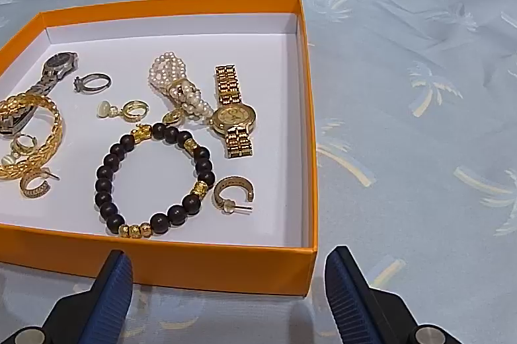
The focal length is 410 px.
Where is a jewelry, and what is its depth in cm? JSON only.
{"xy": [158, 224], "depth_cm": 16.7}
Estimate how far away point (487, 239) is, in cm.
14.8
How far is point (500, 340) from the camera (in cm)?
11.4
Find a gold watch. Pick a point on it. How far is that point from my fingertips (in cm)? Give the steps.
Where the fingertips would meet: at (231, 270), depth ~ 12.9 cm
Gold watch: at (235, 120), depth ~ 21.3 cm
Ahead = object depth - fingertip depth = 21.3 - 12.9 = 8.4 cm
Right of the fingertips ~ 0.2 cm
Down from the fingertips ~ -5.6 cm
Straight-line distance = sqrt(ahead**2 + right**2 + down**2) = sqrt(8.4**2 + 0.2**2 + (-5.6)**2) = 10.1 cm
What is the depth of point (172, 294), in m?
0.146
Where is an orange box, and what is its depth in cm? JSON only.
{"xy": [264, 251], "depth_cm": 12.5}
